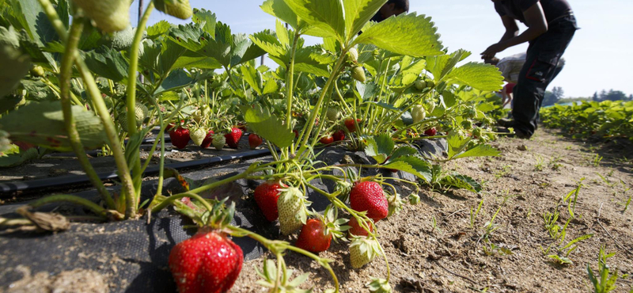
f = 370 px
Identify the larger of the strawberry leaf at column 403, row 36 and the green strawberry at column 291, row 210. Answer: the strawberry leaf
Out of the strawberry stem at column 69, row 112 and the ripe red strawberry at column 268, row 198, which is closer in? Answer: the strawberry stem
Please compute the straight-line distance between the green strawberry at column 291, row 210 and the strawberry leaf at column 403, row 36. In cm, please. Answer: approximately 17.0 centimeters
